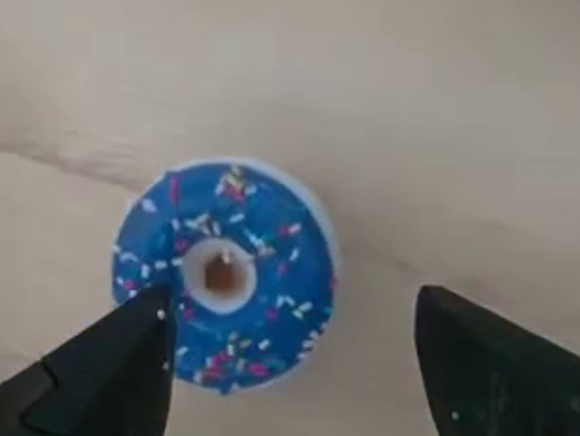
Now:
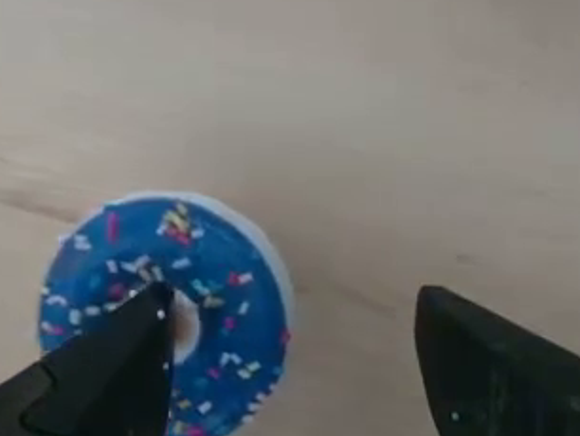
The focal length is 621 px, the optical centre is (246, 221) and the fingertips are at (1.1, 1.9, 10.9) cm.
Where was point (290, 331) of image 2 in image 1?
[336, 277]
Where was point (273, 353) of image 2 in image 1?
[323, 295]
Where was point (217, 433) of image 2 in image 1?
[276, 369]
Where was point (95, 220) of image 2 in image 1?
[160, 185]
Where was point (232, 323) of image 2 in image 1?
[284, 269]
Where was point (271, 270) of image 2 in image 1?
[318, 222]
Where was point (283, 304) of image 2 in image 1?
[330, 252]
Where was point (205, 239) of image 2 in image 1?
[258, 196]
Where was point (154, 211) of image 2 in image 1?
[212, 174]
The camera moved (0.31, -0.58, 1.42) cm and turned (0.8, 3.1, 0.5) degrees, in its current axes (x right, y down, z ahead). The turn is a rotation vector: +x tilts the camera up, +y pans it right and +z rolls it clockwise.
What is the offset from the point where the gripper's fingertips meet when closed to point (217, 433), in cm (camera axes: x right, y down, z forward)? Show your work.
In image 1: (276, 369)
Lens distortion: small
Corrected for the turn = (276, 369) rotated by (-0.8, -3.1, -0.5) degrees = (244, 378)
Disparity in y = 378 - 433 = -55 px
Pixels from centre = 378 - 221 = 157 px
Depth = (focal length * move down - pixels from centre * move ahead) / disparity = (621 * (-0.58) - 157 * 1.42) / (-55) = (-360.18 - 222.94) / (-55) = -583.12 / (-55) = 10.6 cm
Right of the camera = (x - centre x) * depth / focal length = (217 - 246) * 10.6 / 621 = -0.5 cm
Down from the camera = (y - centre y) * depth / focal length = (433 - 221) * 10.6 / 621 = 3.6 cm
From the fingertips = (right, down, depth) - fingertips = (-0.5, 3.6, 10.6) - (1.1, 1.9, 10.9) = (-1.6, 1.7, -0.3) cm
If I closed now, would that point be between the fingertips? maybe
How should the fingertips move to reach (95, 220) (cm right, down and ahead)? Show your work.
In image 1: (160, 185)
Lens distortion: small
Corrected for the turn = (160, 185) rotated by (-0.8, -3.1, -0.5) degrees = (125, 194)
Disparity in x = 125 - 95 = 30 px
Pixels from centre = 125 - 246 = -121 px
Depth = (focal length * move right - pixels from centre * move ahead) / disparity = (621 * 0.31 - (-121) * 1.42) / 30 = (192.51 - (-171.82)) / 30 = 364.33 / 30 = 12.1 cm
Right of the camera = (x - centre x) * depth / focal length = (95 - 246) * 12.1 / 621 = -2.9 cm
Down from the camera = (y - centre y) * depth / focal length = (220 - 221) * 12.1 / 621 = 0.0 cm
From the fingertips = (right, down, depth) - fingertips = (-2.9, 0.0, 12.1) - (1.1, 1.9, 10.9) = (-4.0, -1.9, 1.2) cm
If I closed now, would that point be between the fingertips? no
